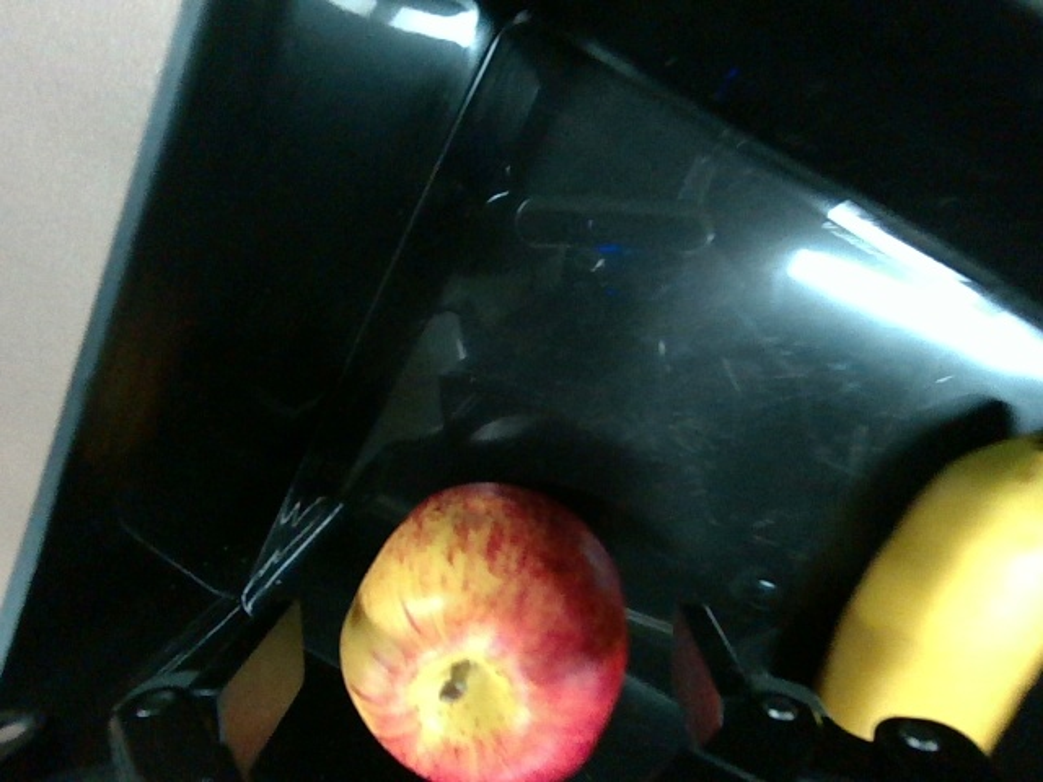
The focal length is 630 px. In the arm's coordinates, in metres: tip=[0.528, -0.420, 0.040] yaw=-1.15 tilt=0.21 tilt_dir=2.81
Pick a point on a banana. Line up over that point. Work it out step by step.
Banana: pixel (939, 631)
Where the gripper would land: (487, 636)
Offset right in the image ≈ 0.113 m
Offset up in the image ≈ 0.004 m
Image right, in the arm's axes = (cos(yaw), sin(yaw)) = (cos(-1.15), sin(-1.15)) = (0.408, -0.913)
Image up, in the arm's axes = (-sin(yaw), cos(yaw)) = (0.913, 0.408)
Move = offset right × image right + offset up × image up = 0.113 × (0.408, -0.913) + 0.004 × (0.913, 0.408) = (0.050, -0.102) m
Goal = tip + move = (0.528, -0.420) + (0.050, -0.102) = (0.578, -0.522) m
Distance to move = √(0.050² + (-0.102)²) = 0.114 m
Lined up already (within 0.02 m)? 0.114 ≥ 0.02, so no
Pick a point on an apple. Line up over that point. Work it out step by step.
Apple: pixel (483, 636)
Where the gripper would land: (487, 636)
Offset right in the image ≈ 0.004 m
Offset up in the image ≈ 0.015 m
Image right, in the arm's axes = (cos(yaw), sin(yaw)) = (cos(-1.15), sin(-1.15)) = (0.408, -0.913)
Image up, in the arm's axes = (-sin(yaw), cos(yaw)) = (0.913, 0.408)
Move = offset right × image right + offset up × image up = 0.004 × (0.408, -0.913) + 0.015 × (0.913, 0.408) = (0.015, 0.002) m
Goal = tip + move = (0.528, -0.420) + (0.015, 0.002) = (0.543, -0.418) m
Distance to move = √(0.015² + 0.002²) = 0.015 m
Lined up already (within 0.02 m)? 0.015 < 0.02, so yes
